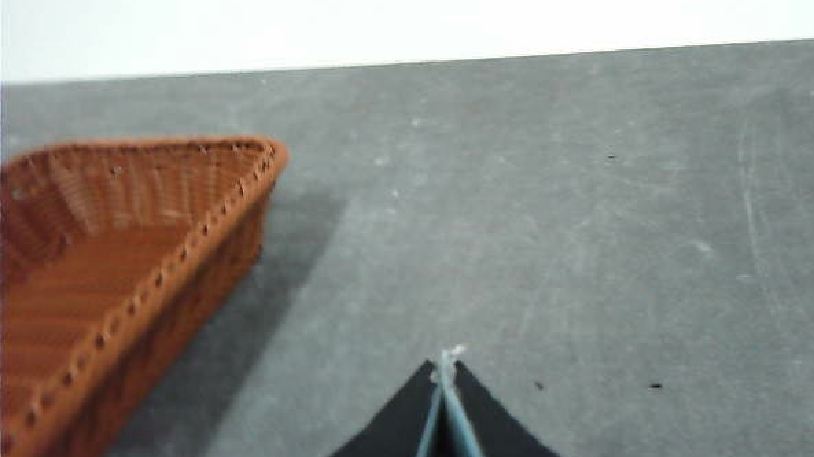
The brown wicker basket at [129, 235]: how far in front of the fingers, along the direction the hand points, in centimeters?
Something like 29.3 centimeters.
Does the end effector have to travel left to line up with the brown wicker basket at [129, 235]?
yes
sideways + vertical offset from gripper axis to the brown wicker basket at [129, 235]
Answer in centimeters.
It's 22.2 centimeters to the left and 7.3 centimeters down.
